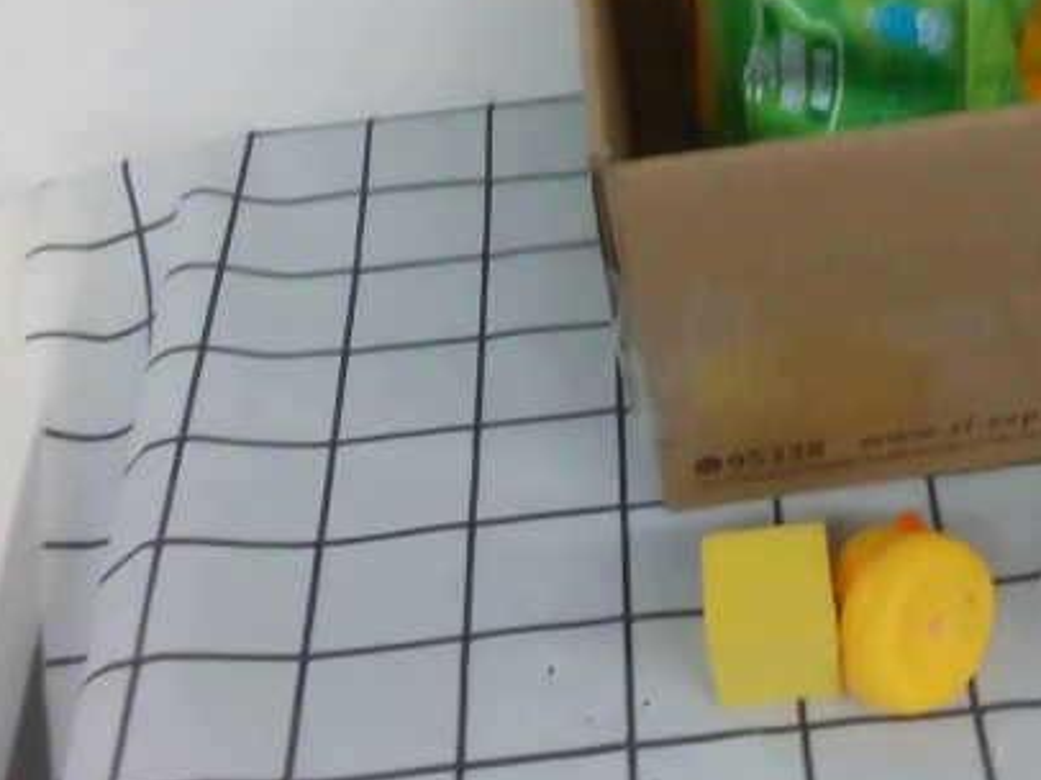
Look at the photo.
If the yellow toy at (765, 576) were pushed to the right in the image, would it end up nearer the photo's centre?
No.

If a curtain were drawn across the photo starting from the right edge, would the yellow toy be hidden before the centre is?
Yes.

